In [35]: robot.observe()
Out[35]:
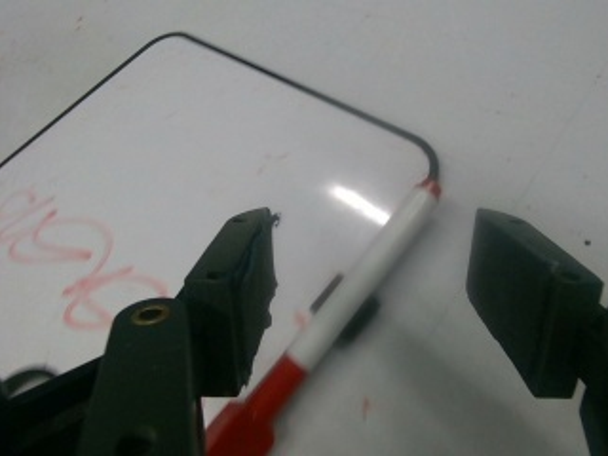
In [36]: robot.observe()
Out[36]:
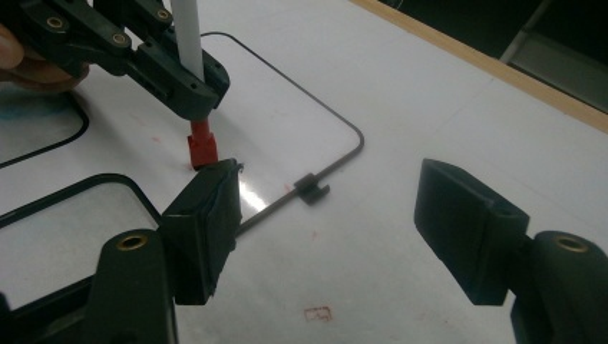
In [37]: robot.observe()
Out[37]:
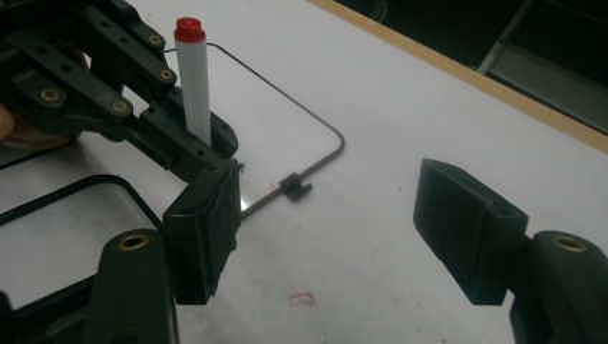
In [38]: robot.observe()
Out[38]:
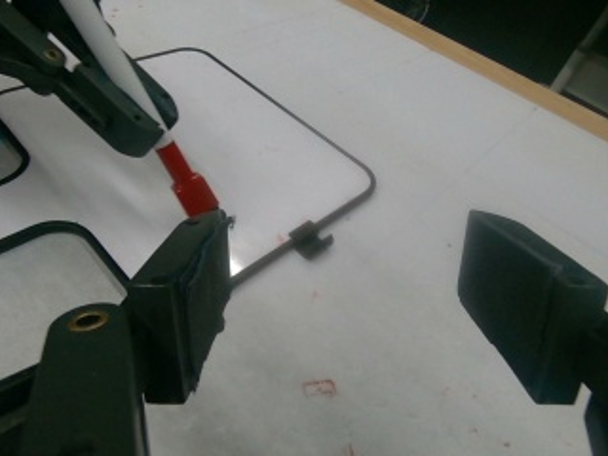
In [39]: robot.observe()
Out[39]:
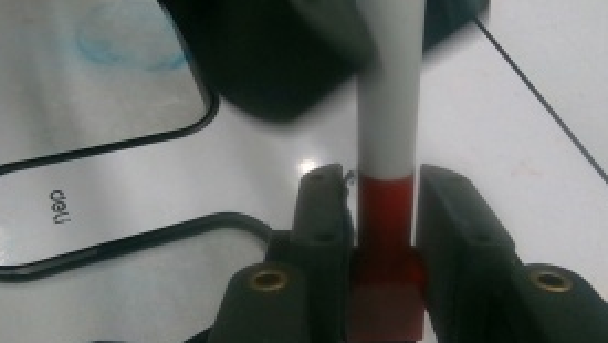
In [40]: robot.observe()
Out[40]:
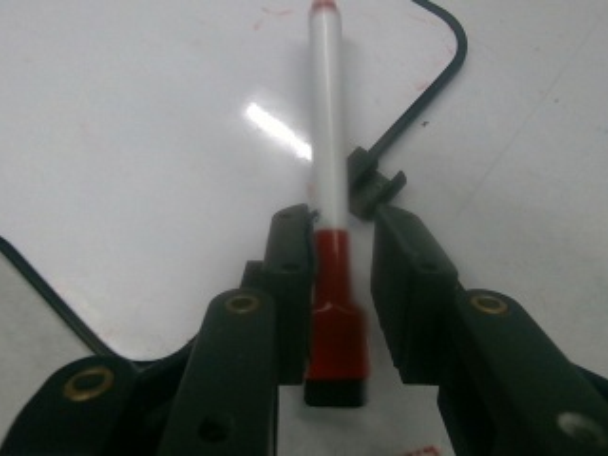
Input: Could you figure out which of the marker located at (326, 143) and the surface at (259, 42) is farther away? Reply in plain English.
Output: The surface at (259, 42) sits farther back.
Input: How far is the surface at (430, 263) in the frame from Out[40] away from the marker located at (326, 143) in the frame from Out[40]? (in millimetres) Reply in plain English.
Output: Just about 58 millimetres.
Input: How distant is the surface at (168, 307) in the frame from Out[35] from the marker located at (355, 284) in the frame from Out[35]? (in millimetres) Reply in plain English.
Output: They're about 80 millimetres apart.
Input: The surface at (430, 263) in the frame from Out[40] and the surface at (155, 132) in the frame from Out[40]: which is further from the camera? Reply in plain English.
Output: The surface at (155, 132) in the frame from Out[40] is deeper.
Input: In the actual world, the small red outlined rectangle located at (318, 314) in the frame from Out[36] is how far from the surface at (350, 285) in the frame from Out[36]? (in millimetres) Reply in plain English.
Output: About 25 millimetres, straight-line.
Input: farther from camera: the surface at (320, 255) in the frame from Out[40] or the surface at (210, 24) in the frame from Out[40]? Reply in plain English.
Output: It's the surface at (210, 24) in the frame from Out[40].
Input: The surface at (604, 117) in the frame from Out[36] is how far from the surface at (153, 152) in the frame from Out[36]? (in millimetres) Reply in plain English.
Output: 461 millimetres or so.
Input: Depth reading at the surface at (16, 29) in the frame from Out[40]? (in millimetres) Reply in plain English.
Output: Roughly 156 millimetres from the viewpoint.
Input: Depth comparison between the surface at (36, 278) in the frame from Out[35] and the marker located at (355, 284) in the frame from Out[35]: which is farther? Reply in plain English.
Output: The surface at (36, 278) in the frame from Out[35], it's more distant.
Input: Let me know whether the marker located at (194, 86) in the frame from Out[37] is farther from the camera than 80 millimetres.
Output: yes
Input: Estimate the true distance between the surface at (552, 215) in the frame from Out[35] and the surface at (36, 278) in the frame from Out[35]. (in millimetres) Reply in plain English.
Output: Just about 211 millimetres.
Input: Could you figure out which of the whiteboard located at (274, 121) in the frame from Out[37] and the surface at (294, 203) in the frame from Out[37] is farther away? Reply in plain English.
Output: It would be the whiteboard located at (274, 121) in the frame from Out[37].
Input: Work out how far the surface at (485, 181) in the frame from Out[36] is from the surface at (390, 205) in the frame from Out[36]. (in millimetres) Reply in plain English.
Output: About 90 millimetres apart.
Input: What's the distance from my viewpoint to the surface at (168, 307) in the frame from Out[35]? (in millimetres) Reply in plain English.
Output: Roughly 75 millimetres.
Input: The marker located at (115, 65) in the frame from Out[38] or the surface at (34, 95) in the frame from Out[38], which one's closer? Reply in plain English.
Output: The marker located at (115, 65) in the frame from Out[38].
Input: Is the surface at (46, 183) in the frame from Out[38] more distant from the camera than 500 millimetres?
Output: no
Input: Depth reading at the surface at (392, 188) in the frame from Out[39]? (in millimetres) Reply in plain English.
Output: Somewhere near 96 millimetres.
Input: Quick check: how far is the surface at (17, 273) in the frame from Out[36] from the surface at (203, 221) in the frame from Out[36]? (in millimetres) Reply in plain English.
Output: About 142 millimetres, straight-line.
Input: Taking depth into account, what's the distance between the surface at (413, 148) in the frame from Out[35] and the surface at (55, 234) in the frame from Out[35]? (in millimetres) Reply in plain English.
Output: I get 166 millimetres.
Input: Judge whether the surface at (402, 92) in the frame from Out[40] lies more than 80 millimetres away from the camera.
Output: yes
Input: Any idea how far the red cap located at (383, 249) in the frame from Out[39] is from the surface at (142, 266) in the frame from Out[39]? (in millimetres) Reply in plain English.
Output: approx 90 millimetres
